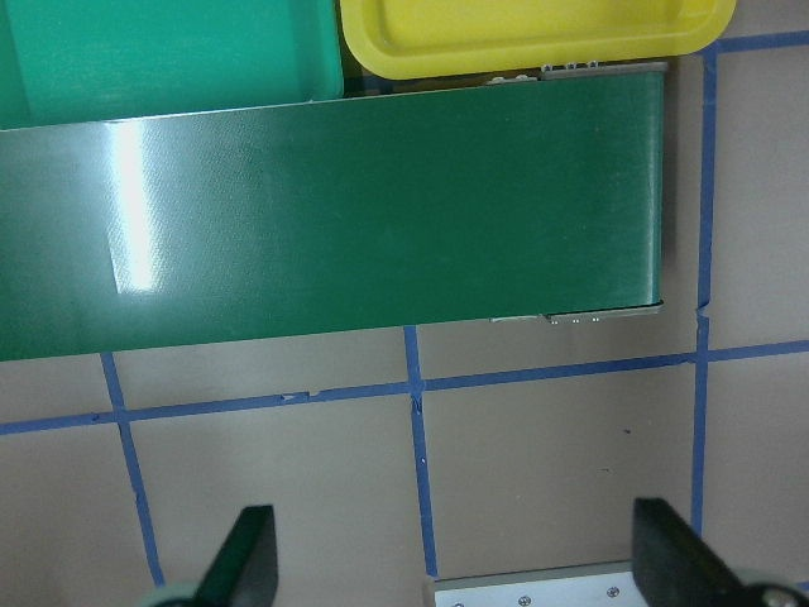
Give the two-axis move, ignoring depth, that centers the gripper on the green tray at [80, 60]. (Unit: cm)
Answer: left: 24.6 centimeters; up: 20.2 centimeters
Estimate the gripper-frame move that brings the fingertips to the yellow tray at [402, 38]. (Unit: cm)
Answer: left: 1.6 centimeters; up: 21.6 centimeters; forward: 28.3 centimeters
how far in front of the tool tip is the green tray at [80, 60], along the approach
(Unit: cm)
Answer: roughly 28.0 centimeters
